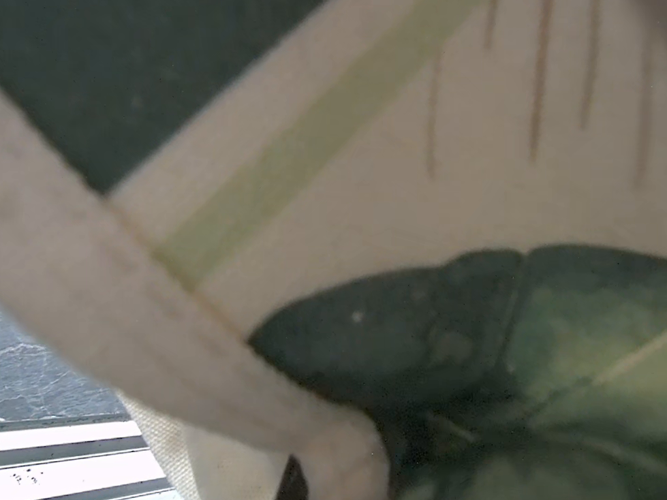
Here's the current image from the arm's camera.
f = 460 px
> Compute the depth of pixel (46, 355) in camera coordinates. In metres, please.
0.197
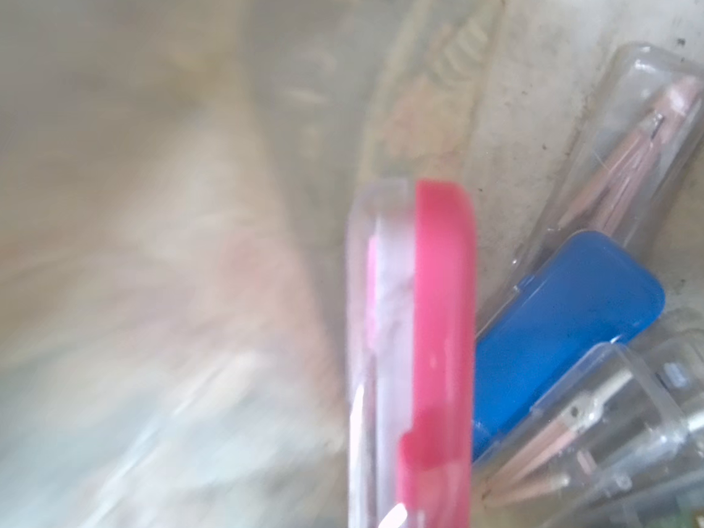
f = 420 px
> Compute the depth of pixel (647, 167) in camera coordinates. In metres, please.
0.176
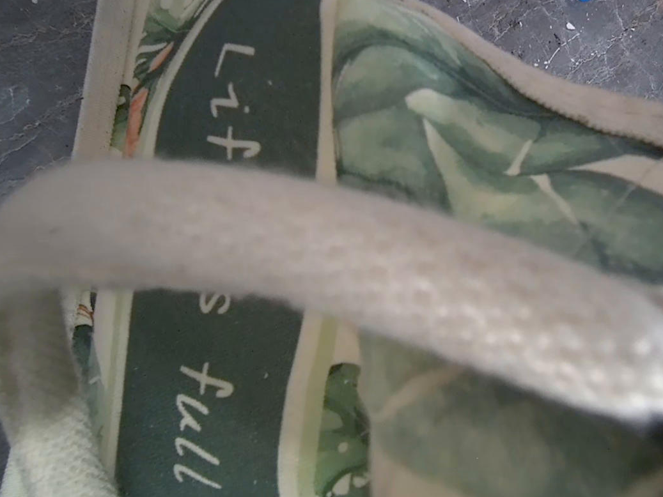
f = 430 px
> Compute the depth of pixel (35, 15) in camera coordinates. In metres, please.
0.272
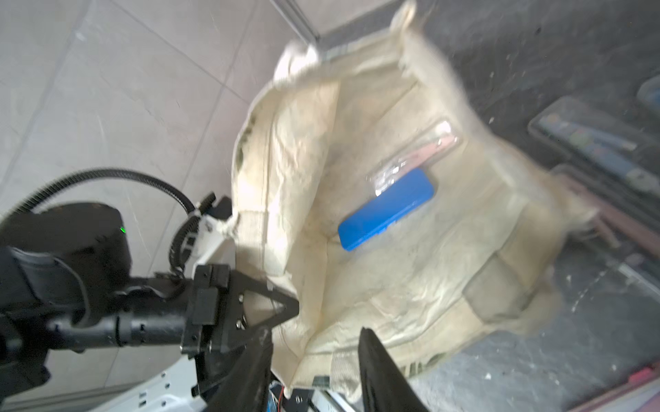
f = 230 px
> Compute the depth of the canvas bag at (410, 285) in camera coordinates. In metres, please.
0.260
